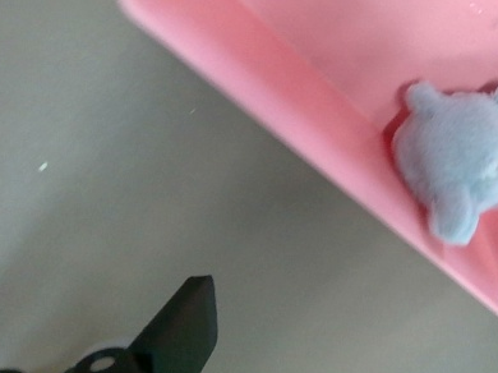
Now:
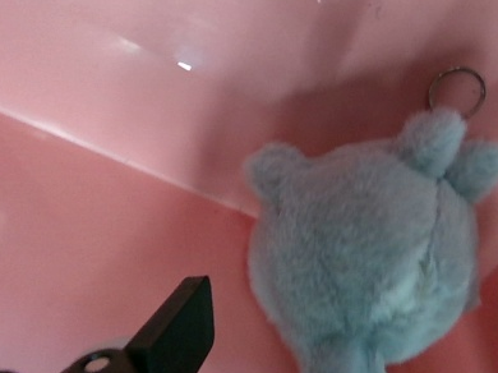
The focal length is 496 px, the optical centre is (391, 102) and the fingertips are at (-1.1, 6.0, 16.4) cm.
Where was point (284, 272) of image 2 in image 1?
[433, 147]
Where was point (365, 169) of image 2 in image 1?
[481, 103]
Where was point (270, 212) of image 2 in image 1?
[425, 116]
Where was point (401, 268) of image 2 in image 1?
[496, 153]
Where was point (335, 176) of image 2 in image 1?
[465, 104]
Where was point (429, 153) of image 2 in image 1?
out of view
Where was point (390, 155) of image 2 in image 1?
[490, 100]
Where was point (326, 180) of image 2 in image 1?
[460, 105]
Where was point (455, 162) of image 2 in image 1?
out of view
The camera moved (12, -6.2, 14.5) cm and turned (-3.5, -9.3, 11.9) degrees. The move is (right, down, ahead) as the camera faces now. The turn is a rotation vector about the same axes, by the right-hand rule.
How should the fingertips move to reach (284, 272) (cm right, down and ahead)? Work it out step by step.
In image 1: (433, 147)
Lens distortion: small
Without the rotation = (433, 147) rotated by (3.5, 9.3, -11.9) degrees = (521, 99)
Disparity in x = 521 - 284 = 237 px
Pixels from centre = 521 - 391 = 130 px
Depth = (focal length · move right - pixels from centre · move ahead) / disparity = (496 · 12 - 130 · 14.5) / 237 = (5952 - 1885) / 237 = 4067 / 237 = 17.2 cm
Right of the camera = (x - centre x) · depth / focal length = (284 - 391) · 17.2 / 496 = -3.7 cm
Down from the camera = (y - centre y) · depth / focal length = (272 - 102) · 17.2 / 496 = 5.9 cm
From the fingertips = (right, down, depth) - fingertips = (-3.7, 5.9, 17.2) - (-1.1, 6.0, 16.4) = (-2.6, -0.1, 0.8) cm
Between the fingers? maybe
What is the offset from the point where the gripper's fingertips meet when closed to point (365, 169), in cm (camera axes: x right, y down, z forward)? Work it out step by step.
In image 1: (481, 103)
Lens distortion: small
Without the rotation = (481, 103) rotated by (3.5, 9.3, -11.9) degrees = (562, 44)
Disparity in x = 562 - 365 = 197 px
Pixels from centre = 562 - 391 = 171 px
Depth = (focal length · move right - pixels from centre · move ahead) / disparity = (496 · 12 - 171 · 14.5) / 197 = (5952 - 2479.5) / 197 = 3472.5 / 197 = 17.6 cm
Right of the camera = (x - centre x) · depth / focal length = (365 - 391) · 17.6 / 496 = -0.9 cm
Down from the camera = (y - centre y) · depth / focal length = (169 - 102) · 17.6 / 496 = 2.4 cm
From the fingertips = (right, down, depth) - fingertips = (-0.9, 2.4, 17.6) - (-1.1, 6.0, 16.4) = (0.2, -3.6, 1.2) cm
Between the fingers? no
